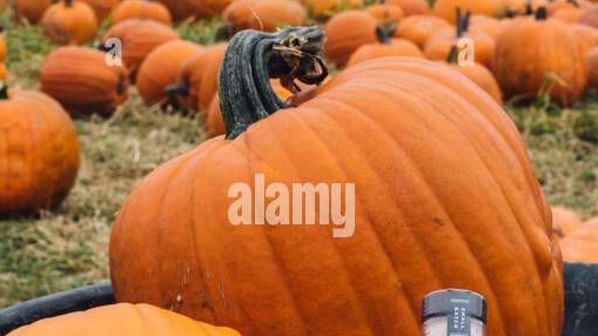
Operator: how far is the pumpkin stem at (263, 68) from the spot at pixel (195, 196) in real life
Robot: About 0.14 m.
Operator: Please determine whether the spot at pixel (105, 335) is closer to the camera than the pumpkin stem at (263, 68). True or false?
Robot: True.
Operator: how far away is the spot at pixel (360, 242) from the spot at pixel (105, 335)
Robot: About 0.23 m.
